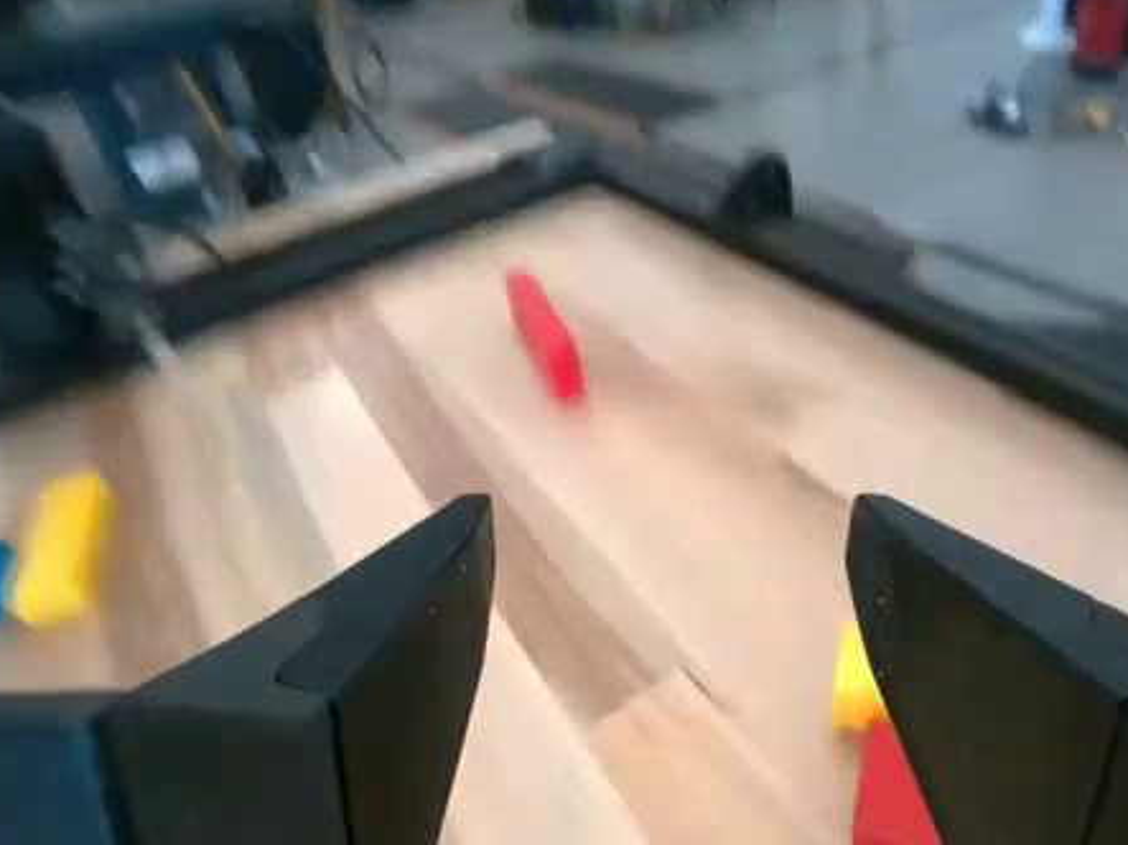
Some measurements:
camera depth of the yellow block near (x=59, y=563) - 13.2 in
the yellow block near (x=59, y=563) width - 1.2 in
